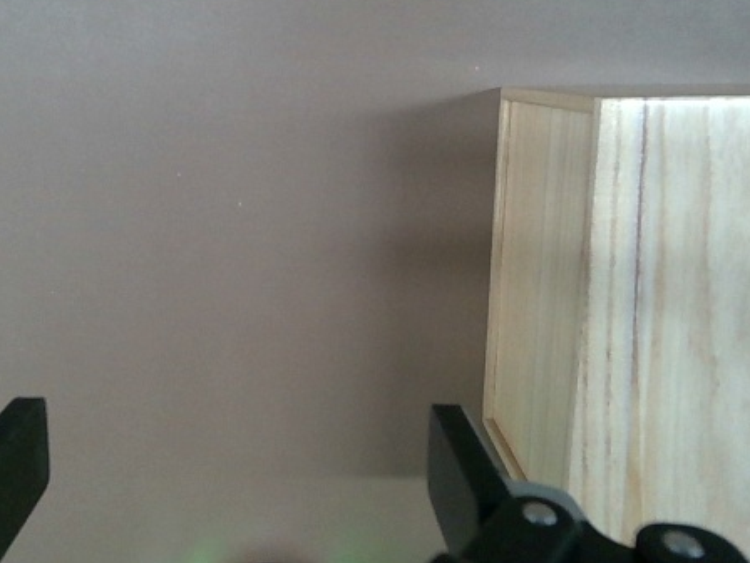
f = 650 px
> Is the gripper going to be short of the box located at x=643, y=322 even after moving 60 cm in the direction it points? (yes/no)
no
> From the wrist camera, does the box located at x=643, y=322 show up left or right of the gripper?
right
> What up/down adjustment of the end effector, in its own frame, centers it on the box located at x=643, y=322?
down 4.5 cm
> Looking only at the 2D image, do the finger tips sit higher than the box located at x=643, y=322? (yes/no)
no
